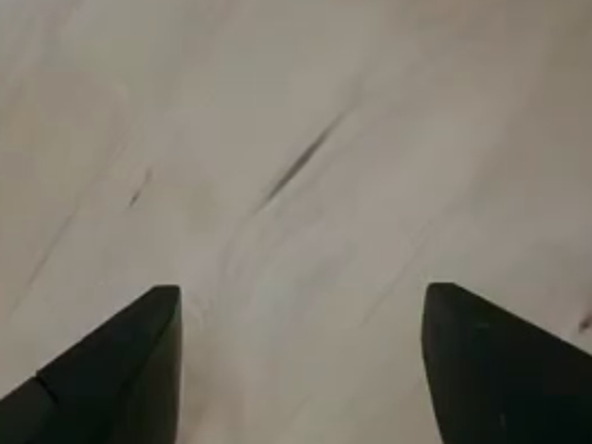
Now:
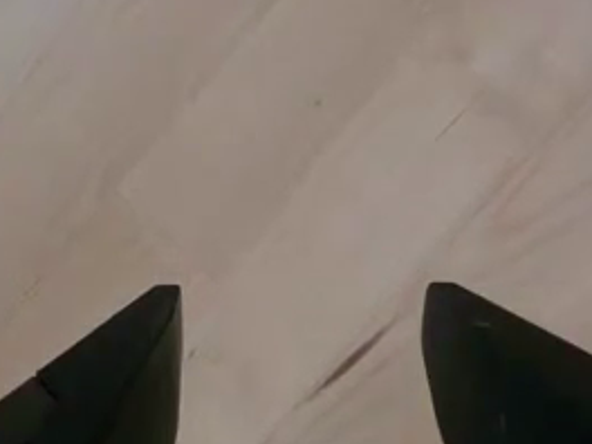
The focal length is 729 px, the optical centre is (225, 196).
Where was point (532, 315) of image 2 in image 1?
[466, 97]
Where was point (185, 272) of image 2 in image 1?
[130, 106]
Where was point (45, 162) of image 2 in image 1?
out of view
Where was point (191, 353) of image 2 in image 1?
[144, 182]
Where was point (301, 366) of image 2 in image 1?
[250, 178]
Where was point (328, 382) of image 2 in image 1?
[276, 189]
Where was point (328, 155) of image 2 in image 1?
out of view
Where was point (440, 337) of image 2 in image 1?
on the gripper
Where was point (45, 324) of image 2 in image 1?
[1, 176]
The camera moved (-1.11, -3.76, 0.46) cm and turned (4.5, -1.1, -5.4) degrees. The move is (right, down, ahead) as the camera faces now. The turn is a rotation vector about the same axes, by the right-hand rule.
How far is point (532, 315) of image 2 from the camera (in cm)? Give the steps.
Match in image 1: (466, 97)
Lens distortion: small
With the camera's turn undone = (466, 97) rotated by (-4.5, 1.1, 5.4) degrees = (486, 178)
Parallax in y = 178 - 315 = -137 px
Pixels from centre = 178 - 196 = -18 px
Depth = (focal length * move down - pixels from centre * move ahead) / parallax = (729 * (-3.76) - (-18) * 0.46) / (-137) = (-2741.04 - (-8.28)) / (-137) = -2732.76 / (-137) = 19.9 cm
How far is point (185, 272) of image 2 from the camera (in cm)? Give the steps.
Match in image 1: (130, 106)
Lens distortion: small
With the camera's turn undone = (130, 106) rotated by (-4.5, 1.1, 5.4) degrees = (151, 156)
Parallax in y = 156 - 272 = -116 px
Pixels from centre = 156 - 196 = -40 px
Depth = (focal length * move down - pixels from centre * move ahead) / parallax = (729 * (-3.76) - (-40) * 0.46) / (-116) = (-2741.04 - (-18.4)) / (-116) = -2722.64 / (-116) = 23.5 cm
